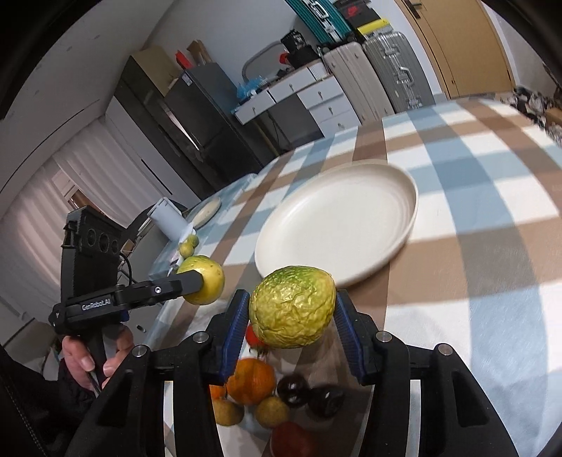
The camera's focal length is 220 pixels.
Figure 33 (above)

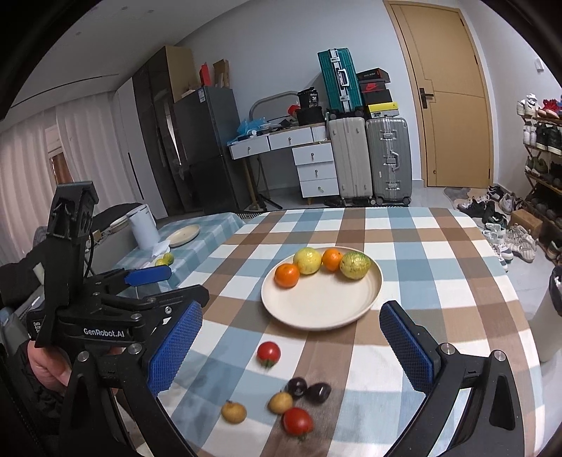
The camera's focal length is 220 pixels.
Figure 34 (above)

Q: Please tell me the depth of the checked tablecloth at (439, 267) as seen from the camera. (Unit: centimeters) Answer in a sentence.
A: The z-distance from the camera to the checked tablecloth at (439, 267) is 33.6cm.
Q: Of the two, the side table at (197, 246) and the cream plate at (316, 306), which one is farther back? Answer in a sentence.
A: Looking at the side table at (197, 246) and the cream plate at (316, 306), the one further back is the side table.
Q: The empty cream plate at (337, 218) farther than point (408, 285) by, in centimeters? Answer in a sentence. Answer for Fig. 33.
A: From the camera, the empty cream plate at (337, 218) is more distant than point (408, 285) by 10.6cm.
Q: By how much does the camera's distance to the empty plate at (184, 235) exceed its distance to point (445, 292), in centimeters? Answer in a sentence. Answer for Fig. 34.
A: The depth of the empty plate at (184, 235) minus the depth of point (445, 292) comes out to 72.2cm.
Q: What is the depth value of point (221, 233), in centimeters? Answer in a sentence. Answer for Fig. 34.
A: The depth of point (221, 233) is 105.1cm.
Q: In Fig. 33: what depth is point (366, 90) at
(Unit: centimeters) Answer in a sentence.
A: Looking through the camera, point (366, 90) is about 134.3cm away.
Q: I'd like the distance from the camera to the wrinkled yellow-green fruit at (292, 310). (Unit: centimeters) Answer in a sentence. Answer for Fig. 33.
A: The wrinkled yellow-green fruit at (292, 310) has a depth from the camera of 10.1cm.
